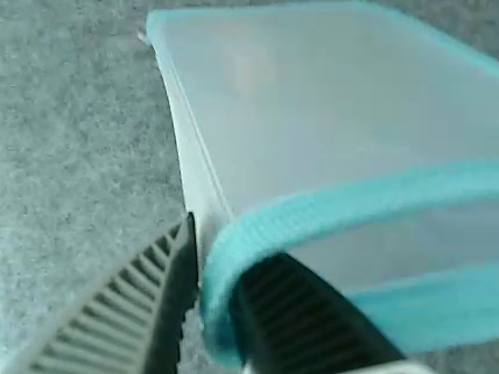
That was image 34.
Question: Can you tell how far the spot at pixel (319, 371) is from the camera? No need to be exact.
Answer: 0.08 m

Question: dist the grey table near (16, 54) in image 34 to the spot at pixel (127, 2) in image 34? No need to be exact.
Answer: 0.07 m

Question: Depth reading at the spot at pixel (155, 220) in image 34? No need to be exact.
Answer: 0.26 m

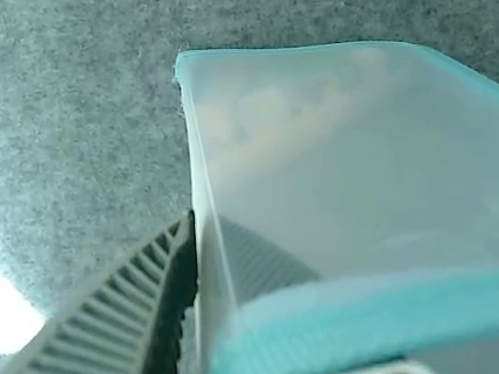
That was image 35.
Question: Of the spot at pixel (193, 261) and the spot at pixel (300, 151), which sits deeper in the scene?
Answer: the spot at pixel (300, 151)

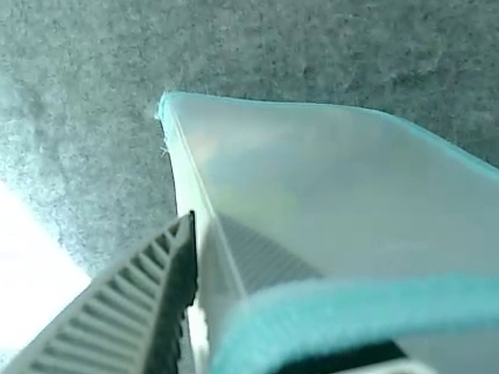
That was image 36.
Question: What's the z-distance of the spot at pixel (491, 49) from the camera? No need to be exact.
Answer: 0.30 m

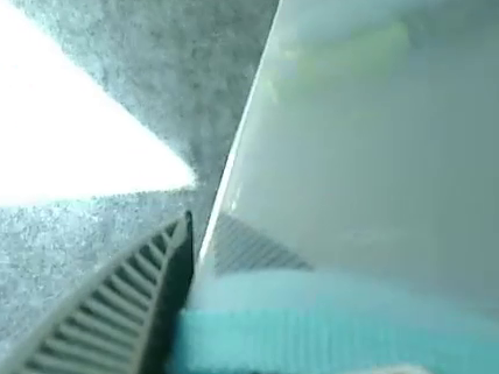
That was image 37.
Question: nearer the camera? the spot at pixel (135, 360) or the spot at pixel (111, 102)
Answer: the spot at pixel (135, 360)

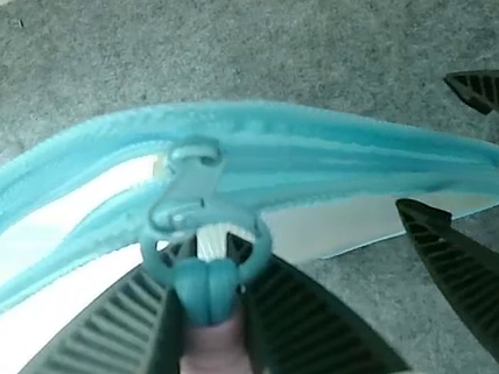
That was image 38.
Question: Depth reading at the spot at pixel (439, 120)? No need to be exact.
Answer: 0.29 m

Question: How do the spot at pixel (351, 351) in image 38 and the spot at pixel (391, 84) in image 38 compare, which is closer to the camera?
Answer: the spot at pixel (351, 351) in image 38

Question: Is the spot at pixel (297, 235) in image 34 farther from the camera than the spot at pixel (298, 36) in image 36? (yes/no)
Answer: no

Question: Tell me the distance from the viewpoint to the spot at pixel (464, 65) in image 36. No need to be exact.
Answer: 0.30 m

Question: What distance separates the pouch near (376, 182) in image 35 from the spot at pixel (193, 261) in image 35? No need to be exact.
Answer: 0.10 m

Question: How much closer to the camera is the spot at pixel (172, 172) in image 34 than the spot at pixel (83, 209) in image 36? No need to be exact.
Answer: 0.05 m

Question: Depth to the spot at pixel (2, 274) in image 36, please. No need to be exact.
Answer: 0.32 m

